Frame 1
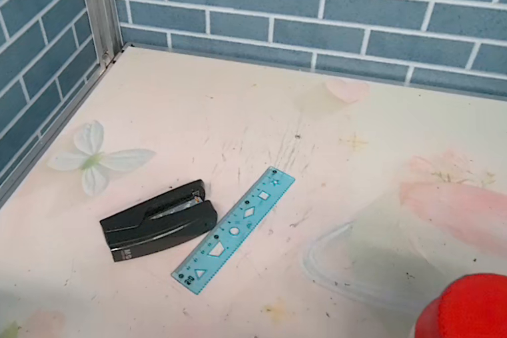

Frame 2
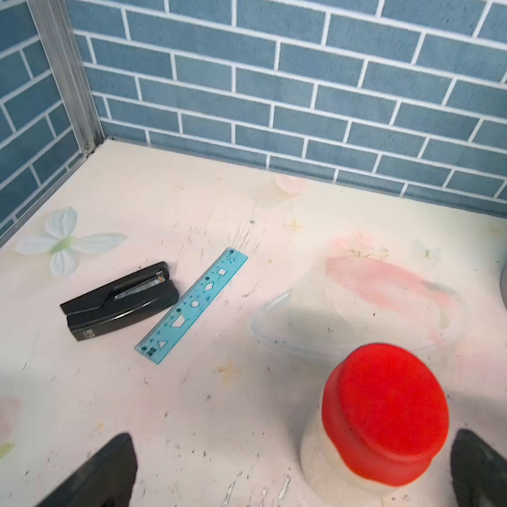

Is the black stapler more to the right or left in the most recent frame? left
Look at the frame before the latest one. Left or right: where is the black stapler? left
